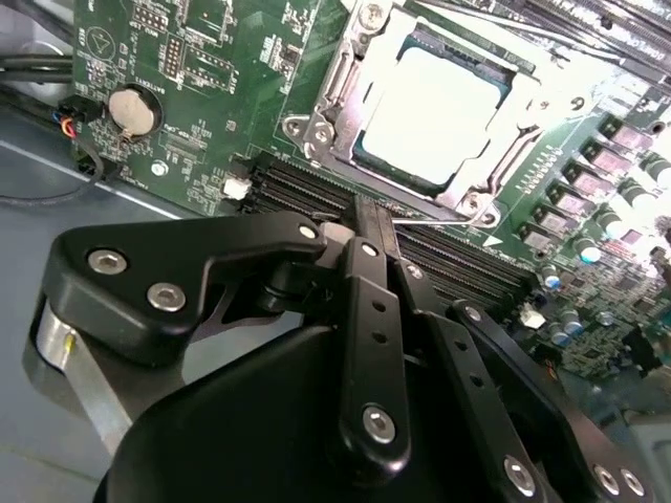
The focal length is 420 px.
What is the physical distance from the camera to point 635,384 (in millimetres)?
207

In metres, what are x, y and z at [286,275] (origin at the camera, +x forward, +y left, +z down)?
(0.106, 0.012, 0.006)

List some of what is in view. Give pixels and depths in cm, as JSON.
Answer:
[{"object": "cpu", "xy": [435, 111], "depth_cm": 15.4}]

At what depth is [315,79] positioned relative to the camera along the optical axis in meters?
0.162

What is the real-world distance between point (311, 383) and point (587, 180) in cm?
14.5

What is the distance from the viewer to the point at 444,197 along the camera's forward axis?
0.174m

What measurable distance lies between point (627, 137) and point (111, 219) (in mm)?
211

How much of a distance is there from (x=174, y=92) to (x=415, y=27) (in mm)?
101

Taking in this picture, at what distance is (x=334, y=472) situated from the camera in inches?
2.37

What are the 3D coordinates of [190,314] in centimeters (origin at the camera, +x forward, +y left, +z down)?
(7.0, 2.4, 1.1)

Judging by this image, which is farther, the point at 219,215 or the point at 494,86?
the point at 219,215

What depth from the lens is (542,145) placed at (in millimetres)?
163

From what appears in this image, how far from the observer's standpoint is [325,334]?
0.283 ft

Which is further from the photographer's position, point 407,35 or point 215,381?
point 407,35

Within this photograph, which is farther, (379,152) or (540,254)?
(540,254)

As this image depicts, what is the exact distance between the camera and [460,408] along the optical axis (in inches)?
2.94

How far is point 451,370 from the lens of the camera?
0.083m

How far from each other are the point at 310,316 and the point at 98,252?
54mm
